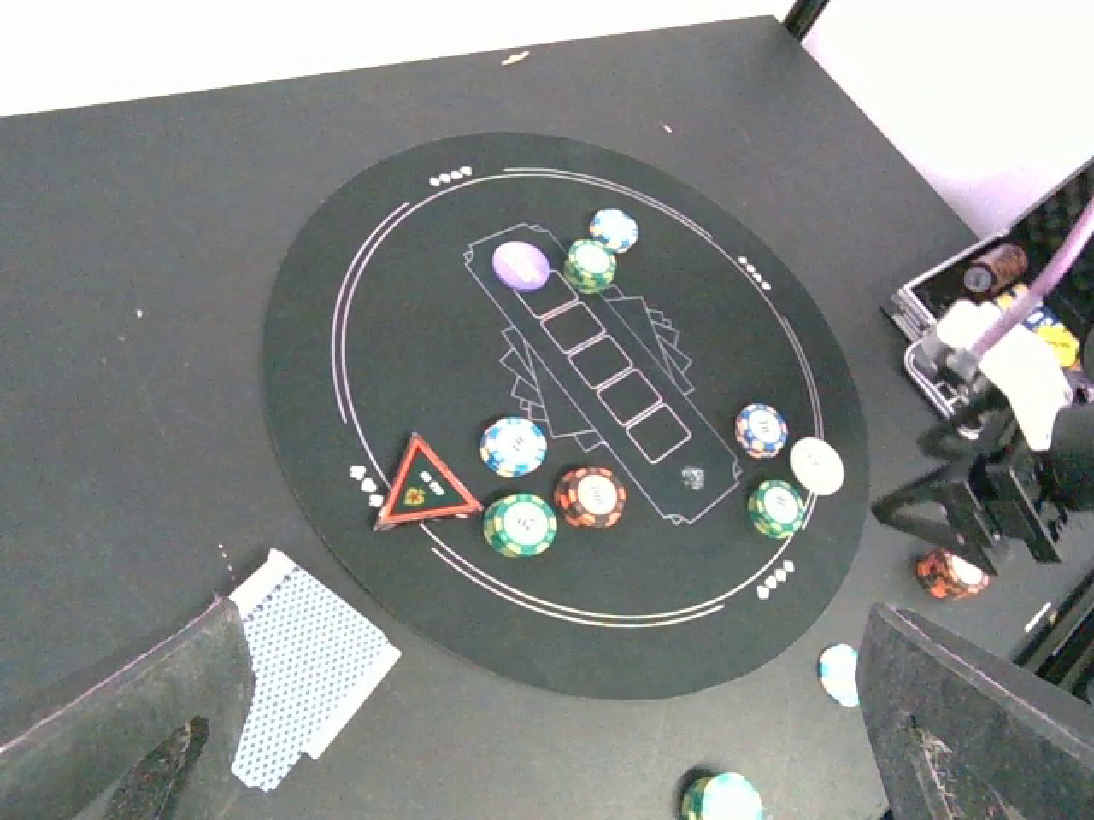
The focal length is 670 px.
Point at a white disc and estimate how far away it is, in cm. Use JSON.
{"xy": [814, 460], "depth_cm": 53.6}
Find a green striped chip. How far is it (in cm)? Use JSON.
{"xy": [518, 521], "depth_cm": 42.3}
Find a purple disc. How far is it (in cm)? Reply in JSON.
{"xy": [522, 265], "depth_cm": 53.3}
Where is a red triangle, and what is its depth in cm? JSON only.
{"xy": [428, 491], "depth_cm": 42.1}
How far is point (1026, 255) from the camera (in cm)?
70.9
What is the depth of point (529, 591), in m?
0.423
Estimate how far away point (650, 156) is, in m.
0.655
